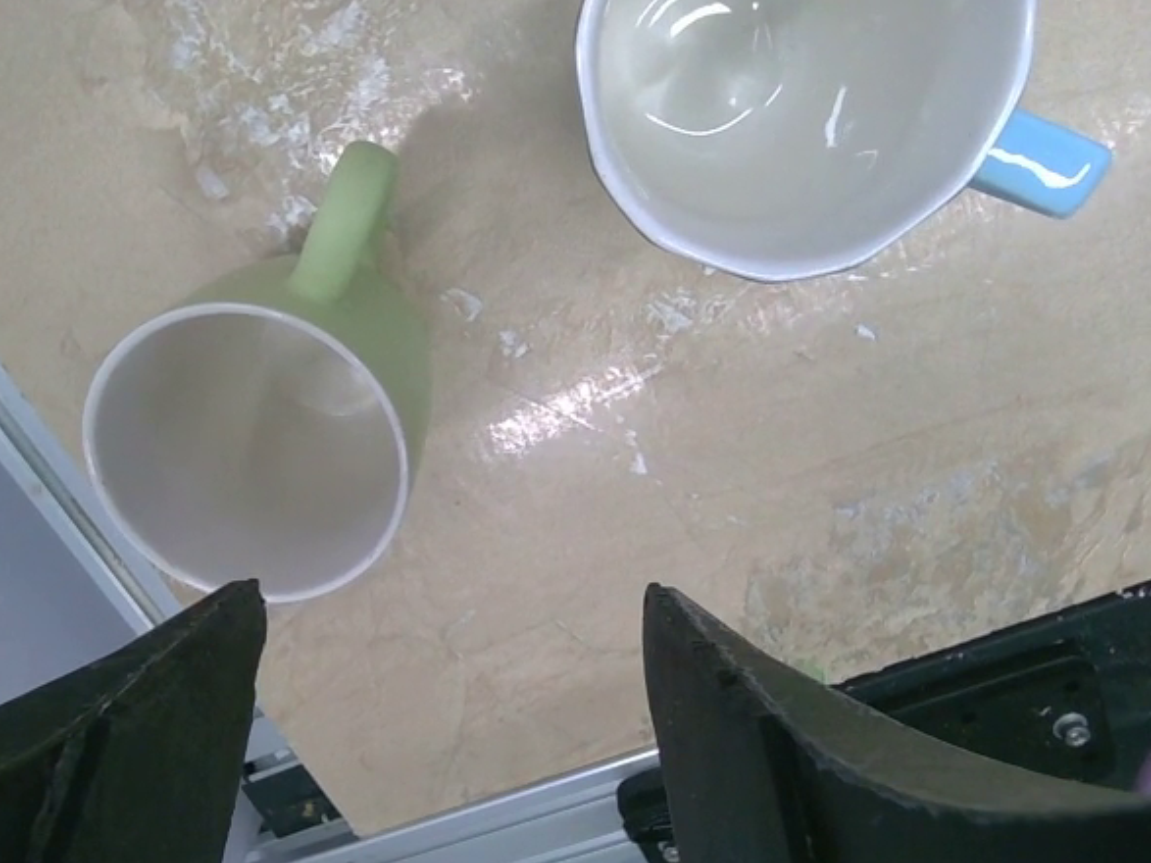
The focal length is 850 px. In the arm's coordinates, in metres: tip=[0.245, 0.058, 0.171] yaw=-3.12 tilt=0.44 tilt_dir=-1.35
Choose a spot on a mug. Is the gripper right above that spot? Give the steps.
Mug: at (799, 106)
Going straight down, the gripper lands at: (513, 350)
Error right in the image ≈ 0.083 m
Error up in the image ≈ 0.080 m
Image right, in the arm's axes = (cos(yaw), sin(yaw)) = (cos(-3.12), sin(-3.12)) = (-1.000, -0.022)
Image up, in the arm's axes = (-sin(yaw), cos(yaw)) = (0.022, -1.000)
Move = error right × image right + error up × image up = 0.083 × (-1.000, -0.022) + 0.080 × (0.022, -1.000) = (-0.081, -0.082) m
New position = tip + move = (0.245, 0.058) + (-0.081, -0.082) = (0.164, -0.024) m
Distance to move = √((-0.081)² + (-0.082)²) = 0.115 m
Lined up (within 0.02 m)? 0.115 ≥ 0.02, so no
